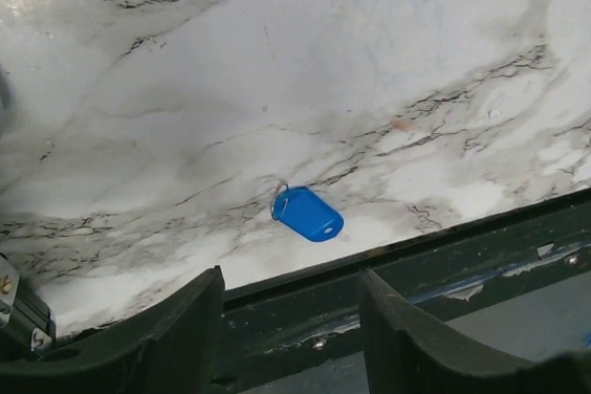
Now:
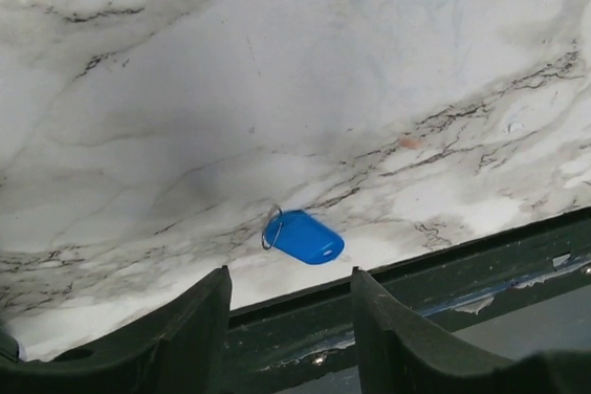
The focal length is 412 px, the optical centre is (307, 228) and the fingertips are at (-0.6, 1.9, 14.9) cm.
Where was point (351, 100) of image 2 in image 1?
[350, 83]
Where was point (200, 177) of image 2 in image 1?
[218, 152]
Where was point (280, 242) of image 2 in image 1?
[286, 218]
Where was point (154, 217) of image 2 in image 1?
[176, 188]
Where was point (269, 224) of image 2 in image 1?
[277, 199]
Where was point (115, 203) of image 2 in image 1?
[144, 173]
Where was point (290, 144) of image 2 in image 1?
[297, 122]
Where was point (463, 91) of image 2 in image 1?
[447, 78]
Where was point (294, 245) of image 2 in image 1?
[299, 221]
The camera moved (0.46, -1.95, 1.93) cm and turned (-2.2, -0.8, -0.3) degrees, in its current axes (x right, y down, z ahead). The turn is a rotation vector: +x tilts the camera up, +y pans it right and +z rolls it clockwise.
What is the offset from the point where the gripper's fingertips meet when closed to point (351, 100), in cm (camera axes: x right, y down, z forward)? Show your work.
Match in image 1: (350, 83)
Lens distortion: small
Corrected for the turn = (350, 83) rotated by (2.2, 0.8, 0.3) degrees = (357, 65)
Parallax in y = 65 - 100 = -35 px
Pixels from centre = 65 - 228 = -163 px
Depth = (focal length · move down - pixels from centre · move ahead) / parallax = (412 · (-1.95) - (-163) · 1.93) / (-35) = (-803.4 - (-314.59)) / (-35) = -488.81 / (-35) = 14.0 cm
Right of the camera = (x - centre x) · depth / focal length = (351 - 307) · 14.0 / 412 = 1.5 cm
Down from the camera = (y - centre y) · depth / focal length = (100 - 228) · 14.0 / 412 = -4.3 cm
Offset = (right, down, depth) - fingertips = (1.5, -4.3, 14.0) - (-0.6, 1.9, 14.9) = (2.1, -6.2, -0.9) cm
Between the fingers? no
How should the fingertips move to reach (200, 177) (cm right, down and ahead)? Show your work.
Match in image 1: (218, 152)
Lens distortion: small
Corrected for the turn = (218, 152) rotated by (2.2, 0.8, 0.3) degrees = (224, 135)
Parallax in y = 135 - 177 = -42 px
Pixels from centre = 135 - 228 = -93 px
Depth = (focal length · move down - pixels from centre · move ahead) / parallax = (412 · (-1.95) - (-93) · 1.93) / (-42) = (-803.4 - (-179.49)) / (-42) = -623.91 / (-42) = 14.9 cm
Right of the camera = (x - centre x) · depth / focal length = (200 - 307) · 14.9 / 412 = -3.9 cm
Down from the camera = (y - centre y) · depth / focal length = (177 - 228) · 14.9 / 412 = -1.8 cm
Offset = (right, down, depth) - fingertips = (-3.9, -1.8, 14.9) - (-0.6, 1.9, 14.9) = (-3.3, -3.7, 0.0) cm
Between the fingers? no
